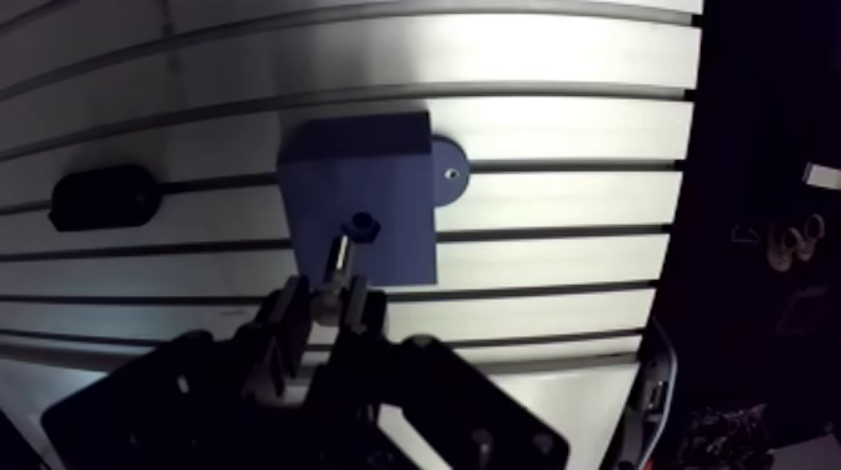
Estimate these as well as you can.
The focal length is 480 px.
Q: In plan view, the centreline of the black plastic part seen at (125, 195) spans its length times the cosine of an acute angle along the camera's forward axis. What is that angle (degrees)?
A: 87°
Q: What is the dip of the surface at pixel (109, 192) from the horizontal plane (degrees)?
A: 23°
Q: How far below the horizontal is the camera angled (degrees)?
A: 59°
